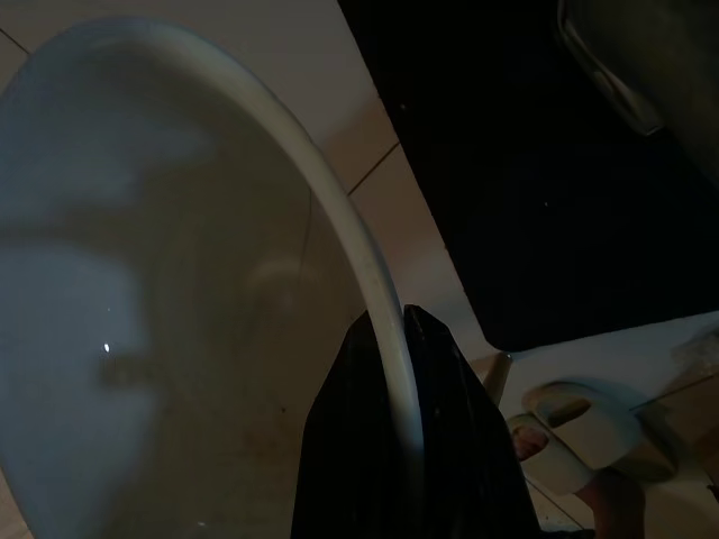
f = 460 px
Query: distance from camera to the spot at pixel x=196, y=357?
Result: 152 millimeters.
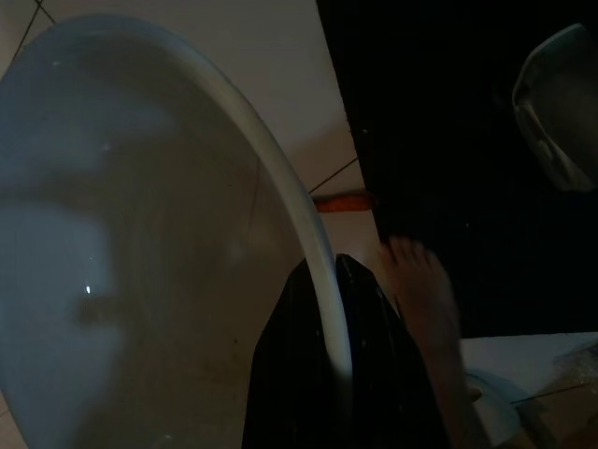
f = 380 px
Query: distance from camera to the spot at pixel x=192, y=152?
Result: 120 millimeters.
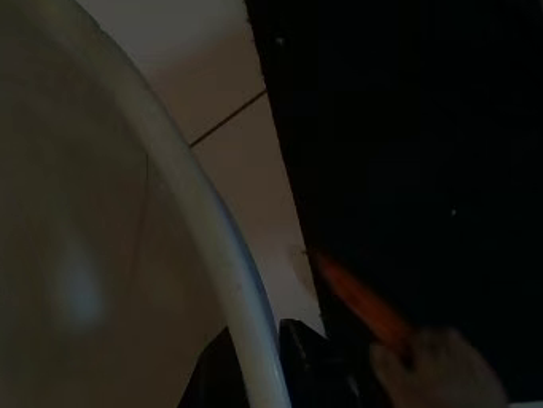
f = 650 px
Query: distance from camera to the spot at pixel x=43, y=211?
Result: 126 millimeters.
